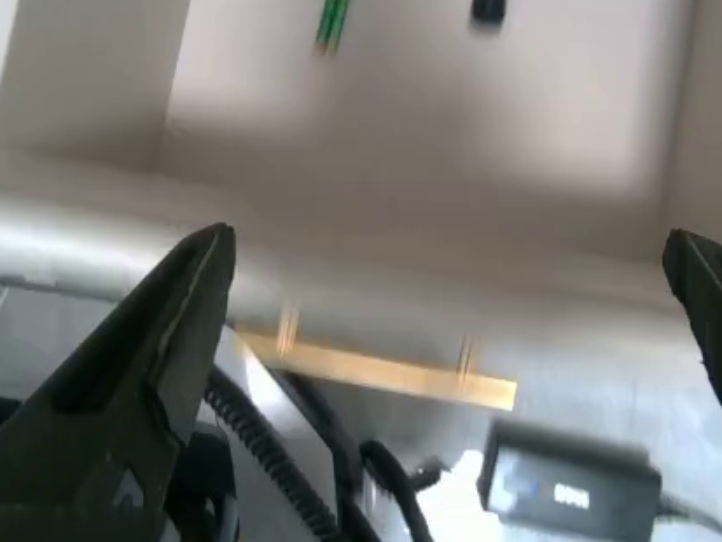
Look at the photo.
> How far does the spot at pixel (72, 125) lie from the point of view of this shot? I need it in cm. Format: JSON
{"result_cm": 29.7}
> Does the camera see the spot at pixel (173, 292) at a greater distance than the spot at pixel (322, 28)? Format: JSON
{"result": false}
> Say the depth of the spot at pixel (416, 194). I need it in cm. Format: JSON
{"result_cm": 37.6}
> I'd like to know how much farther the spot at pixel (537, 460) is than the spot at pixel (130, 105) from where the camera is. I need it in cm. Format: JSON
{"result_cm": 34.6}
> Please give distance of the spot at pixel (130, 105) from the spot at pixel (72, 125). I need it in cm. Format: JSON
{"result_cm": 5.6}
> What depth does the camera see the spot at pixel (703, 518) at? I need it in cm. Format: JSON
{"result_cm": 68.3}
